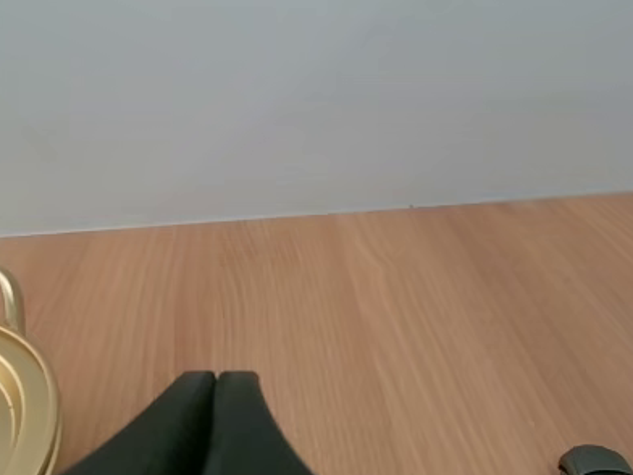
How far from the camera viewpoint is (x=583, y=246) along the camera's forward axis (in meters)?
0.448

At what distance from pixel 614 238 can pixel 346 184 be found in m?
0.200

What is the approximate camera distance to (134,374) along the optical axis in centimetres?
34.1

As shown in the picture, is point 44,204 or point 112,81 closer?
point 112,81

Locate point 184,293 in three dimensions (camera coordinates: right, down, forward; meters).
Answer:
(-0.087, 0.037, 0.409)

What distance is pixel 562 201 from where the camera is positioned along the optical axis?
1.671 ft

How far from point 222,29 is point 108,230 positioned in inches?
7.06

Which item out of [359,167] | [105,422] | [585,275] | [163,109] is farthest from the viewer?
[359,167]

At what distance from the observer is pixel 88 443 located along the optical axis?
0.298 meters

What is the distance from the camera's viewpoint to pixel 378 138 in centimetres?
49.0

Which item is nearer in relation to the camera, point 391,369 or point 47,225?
point 391,369

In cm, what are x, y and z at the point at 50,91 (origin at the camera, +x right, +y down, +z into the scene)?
(-18.9, -10.4, 43.8)

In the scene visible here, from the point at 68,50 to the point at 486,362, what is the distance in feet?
1.109

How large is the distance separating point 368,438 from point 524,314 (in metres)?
0.138

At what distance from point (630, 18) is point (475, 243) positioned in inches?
7.85

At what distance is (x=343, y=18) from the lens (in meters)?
0.438

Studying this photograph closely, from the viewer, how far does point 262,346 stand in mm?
359

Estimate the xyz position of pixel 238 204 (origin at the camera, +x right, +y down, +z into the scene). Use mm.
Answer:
(-63, -26, 503)

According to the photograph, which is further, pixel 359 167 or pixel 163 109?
pixel 359 167

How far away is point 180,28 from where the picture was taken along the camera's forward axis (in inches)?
16.79

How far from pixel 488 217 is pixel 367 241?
0.330ft

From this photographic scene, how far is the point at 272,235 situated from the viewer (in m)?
0.476

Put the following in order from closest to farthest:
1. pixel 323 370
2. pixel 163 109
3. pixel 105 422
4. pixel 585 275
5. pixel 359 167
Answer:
pixel 105 422, pixel 323 370, pixel 585 275, pixel 163 109, pixel 359 167
